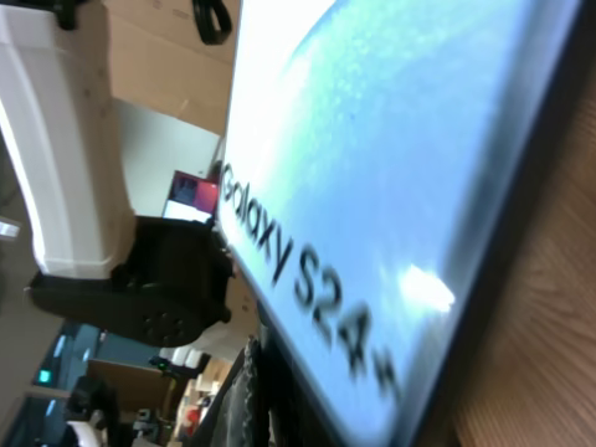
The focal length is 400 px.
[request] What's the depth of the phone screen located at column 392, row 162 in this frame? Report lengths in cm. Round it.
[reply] roughly 4 cm
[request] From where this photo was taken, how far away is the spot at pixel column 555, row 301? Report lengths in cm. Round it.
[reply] roughly 42 cm
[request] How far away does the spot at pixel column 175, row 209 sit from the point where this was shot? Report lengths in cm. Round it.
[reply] roughly 300 cm
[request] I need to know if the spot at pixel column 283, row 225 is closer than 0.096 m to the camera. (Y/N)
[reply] Y
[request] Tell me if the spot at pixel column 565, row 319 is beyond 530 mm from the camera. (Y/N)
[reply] N
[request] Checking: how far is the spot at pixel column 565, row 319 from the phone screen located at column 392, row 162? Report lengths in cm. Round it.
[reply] roughly 45 cm
